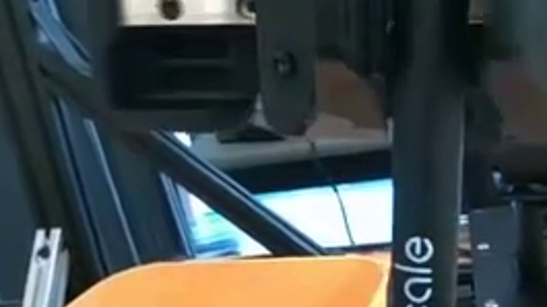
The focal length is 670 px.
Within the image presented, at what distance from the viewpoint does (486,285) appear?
1.523 ft

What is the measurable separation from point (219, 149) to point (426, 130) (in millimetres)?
787

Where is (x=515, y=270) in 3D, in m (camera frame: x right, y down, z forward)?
(0.181, 0.087, 0.475)

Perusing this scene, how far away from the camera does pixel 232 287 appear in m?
0.453

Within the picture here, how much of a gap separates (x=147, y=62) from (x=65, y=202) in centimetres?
41.0

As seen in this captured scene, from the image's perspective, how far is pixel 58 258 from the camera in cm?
50.4

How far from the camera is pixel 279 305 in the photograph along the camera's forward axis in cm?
43.8

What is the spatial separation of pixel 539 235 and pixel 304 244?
6.60 inches

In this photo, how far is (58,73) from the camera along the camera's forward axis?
1.579 ft

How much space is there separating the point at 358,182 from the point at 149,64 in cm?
73.2

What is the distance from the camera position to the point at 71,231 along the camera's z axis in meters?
0.512

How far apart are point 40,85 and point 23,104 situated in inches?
0.71

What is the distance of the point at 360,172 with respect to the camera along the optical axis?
0.838 meters

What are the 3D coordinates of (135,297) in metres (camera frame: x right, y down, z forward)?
(-0.093, 0.099, 0.462)

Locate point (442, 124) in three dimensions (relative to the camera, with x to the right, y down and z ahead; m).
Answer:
(0.024, -0.004, 0.092)

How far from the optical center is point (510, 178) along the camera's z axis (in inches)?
17.43

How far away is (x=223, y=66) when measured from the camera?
4.75 inches
